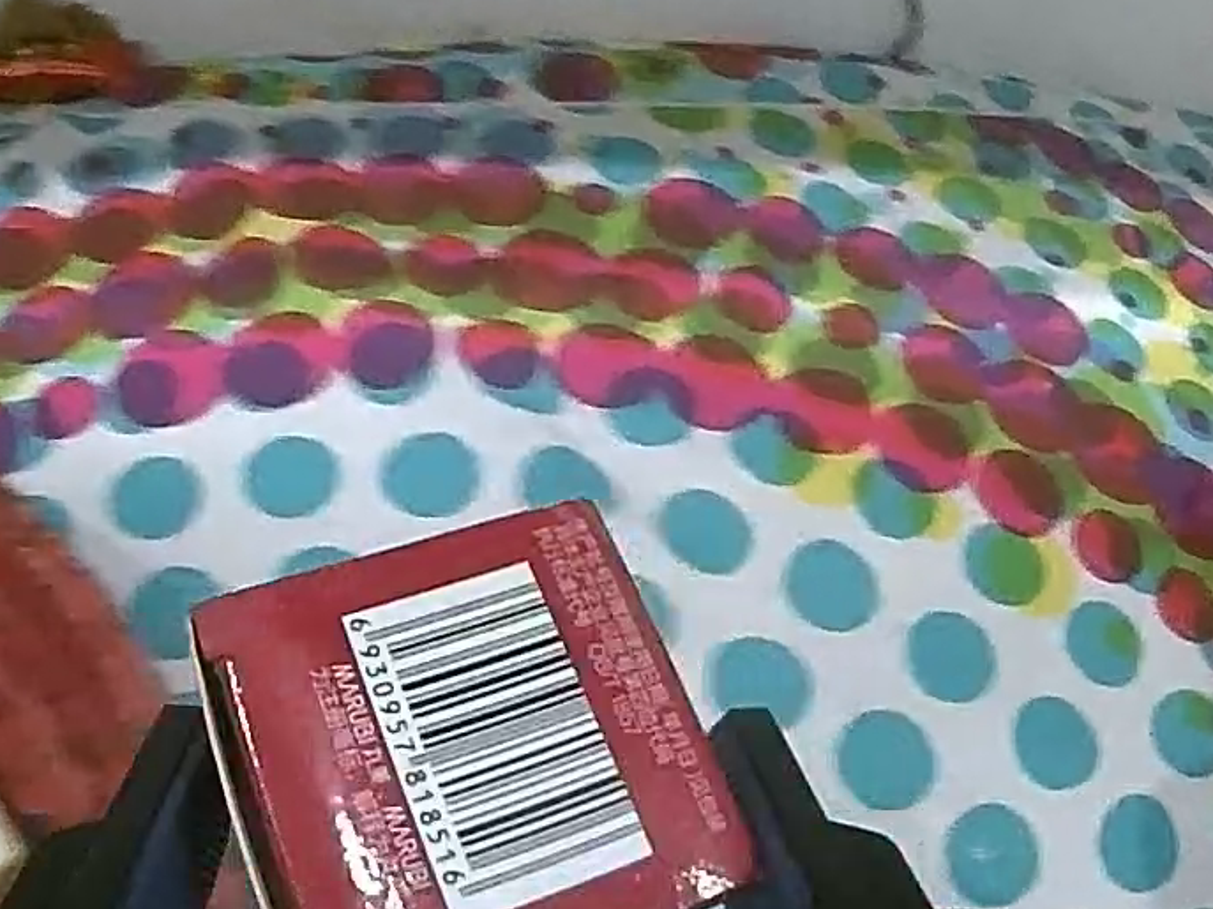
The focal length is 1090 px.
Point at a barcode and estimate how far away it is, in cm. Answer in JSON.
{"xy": [495, 742], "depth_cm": 10.1}
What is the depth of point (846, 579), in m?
0.255
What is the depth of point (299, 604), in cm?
10.7
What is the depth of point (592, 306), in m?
0.305
